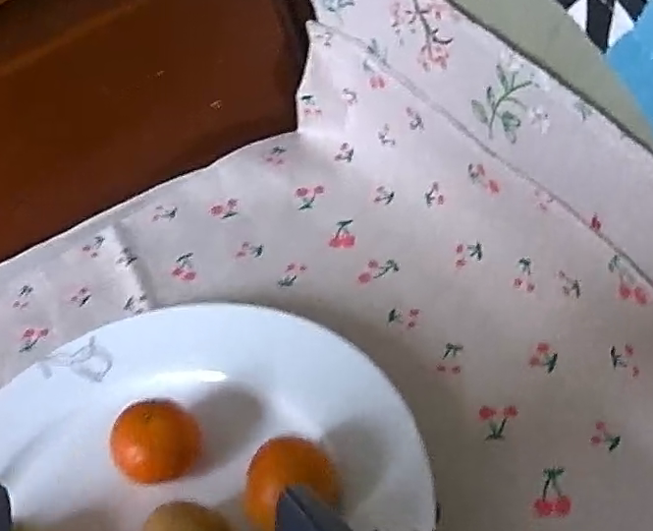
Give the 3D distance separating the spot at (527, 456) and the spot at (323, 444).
7.1 cm or so.
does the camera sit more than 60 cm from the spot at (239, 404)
no
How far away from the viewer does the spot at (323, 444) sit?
Estimated at 24.9 cm.
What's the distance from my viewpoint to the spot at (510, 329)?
Roughly 27.6 cm.
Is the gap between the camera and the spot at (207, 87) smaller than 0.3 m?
no
